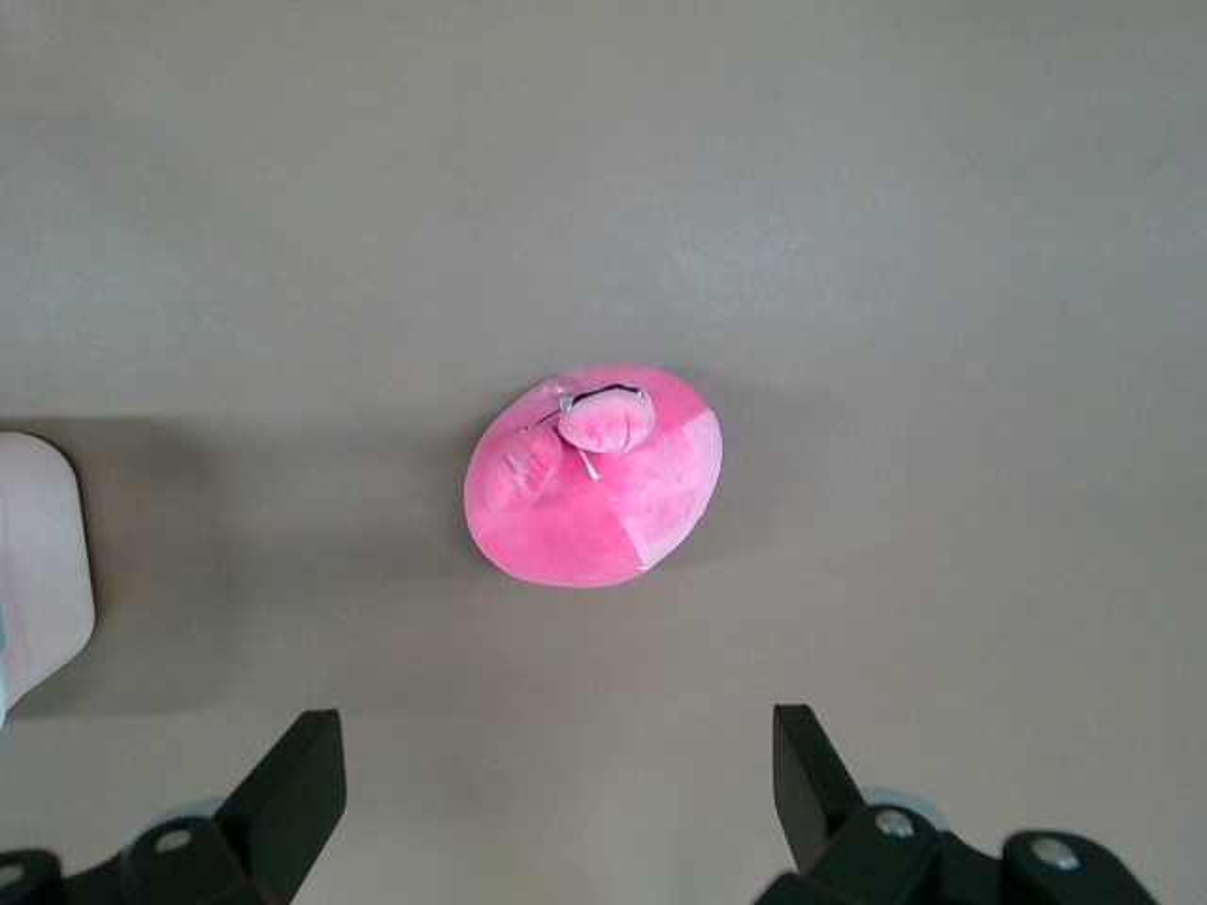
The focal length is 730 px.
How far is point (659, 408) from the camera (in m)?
0.454
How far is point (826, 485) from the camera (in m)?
0.597
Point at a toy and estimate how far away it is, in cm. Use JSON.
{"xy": [593, 476], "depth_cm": 44.0}
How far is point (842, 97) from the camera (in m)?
0.545
